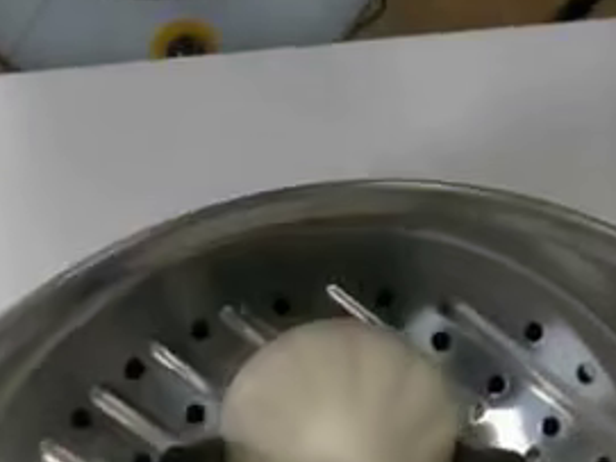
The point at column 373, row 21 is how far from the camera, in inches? 45.9 inches.
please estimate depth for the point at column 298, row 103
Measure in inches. 16.0 inches.
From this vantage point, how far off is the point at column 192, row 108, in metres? 0.398 metres.
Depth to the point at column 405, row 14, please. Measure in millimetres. 1176 millimetres.
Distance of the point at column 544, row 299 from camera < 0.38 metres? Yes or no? Yes.
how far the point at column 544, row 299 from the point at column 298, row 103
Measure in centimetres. 19.4 centimetres.
